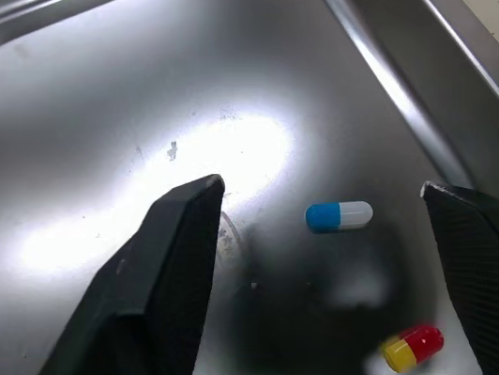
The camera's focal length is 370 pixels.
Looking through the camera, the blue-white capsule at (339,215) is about 12.2 cm away.
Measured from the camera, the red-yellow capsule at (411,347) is 10.3 cm away.
